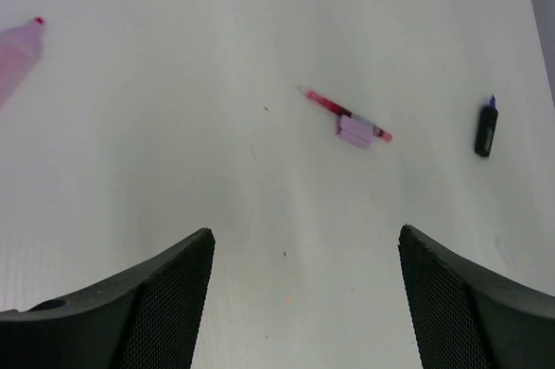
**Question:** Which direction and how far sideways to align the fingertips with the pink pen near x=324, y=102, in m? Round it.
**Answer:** 0.02 m right.

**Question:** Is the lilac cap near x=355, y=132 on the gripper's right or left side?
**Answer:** Right.

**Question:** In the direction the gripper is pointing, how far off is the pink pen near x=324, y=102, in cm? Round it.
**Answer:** Approx. 23 cm.

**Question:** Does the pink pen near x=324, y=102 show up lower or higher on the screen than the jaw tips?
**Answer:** Higher.

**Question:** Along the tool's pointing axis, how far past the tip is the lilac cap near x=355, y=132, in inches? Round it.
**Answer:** Approx. 8 in.

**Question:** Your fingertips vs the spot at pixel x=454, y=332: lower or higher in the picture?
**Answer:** Higher.

